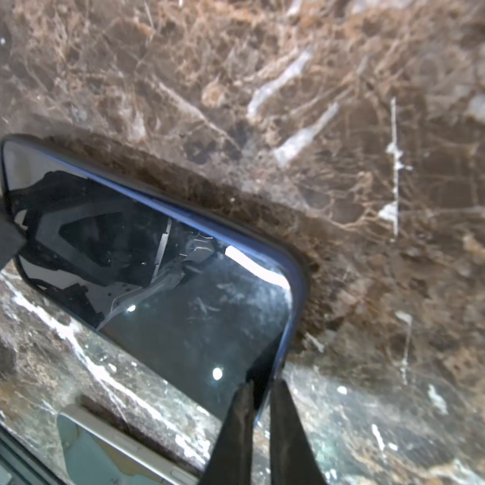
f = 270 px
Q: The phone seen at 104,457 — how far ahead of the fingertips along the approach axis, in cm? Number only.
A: 3.1
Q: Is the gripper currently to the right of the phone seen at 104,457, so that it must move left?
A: yep
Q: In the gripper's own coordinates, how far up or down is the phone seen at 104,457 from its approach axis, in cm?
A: 9.7 down
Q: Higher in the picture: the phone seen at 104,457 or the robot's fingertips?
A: the robot's fingertips
